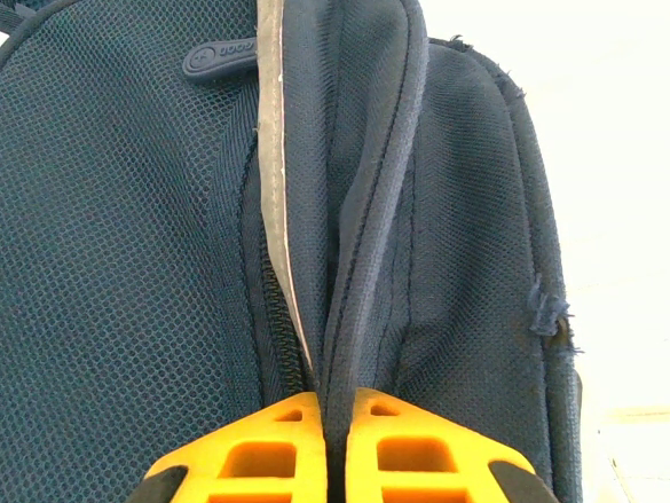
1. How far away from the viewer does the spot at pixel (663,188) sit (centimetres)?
57.7 cm
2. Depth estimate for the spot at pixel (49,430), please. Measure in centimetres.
12.0 cm
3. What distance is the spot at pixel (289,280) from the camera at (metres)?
0.092 m
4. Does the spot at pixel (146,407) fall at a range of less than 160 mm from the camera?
yes
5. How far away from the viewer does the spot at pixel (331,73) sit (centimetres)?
11.0 cm
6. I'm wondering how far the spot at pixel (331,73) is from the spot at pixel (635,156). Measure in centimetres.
61.9 cm
